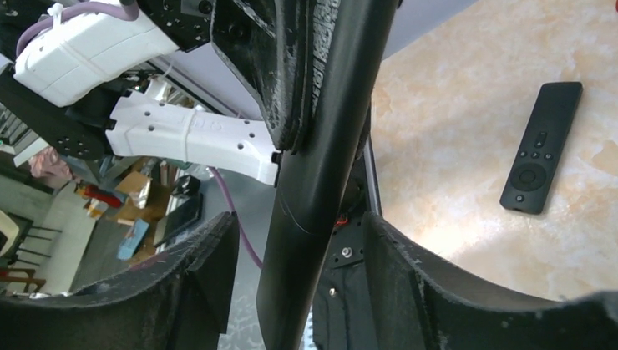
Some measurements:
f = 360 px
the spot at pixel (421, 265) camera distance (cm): 9.1
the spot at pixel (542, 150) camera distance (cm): 36.5
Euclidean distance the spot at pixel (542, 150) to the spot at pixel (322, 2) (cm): 35.6
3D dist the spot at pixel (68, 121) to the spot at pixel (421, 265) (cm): 40.2
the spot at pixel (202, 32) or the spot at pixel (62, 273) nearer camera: spot at pixel (202, 32)
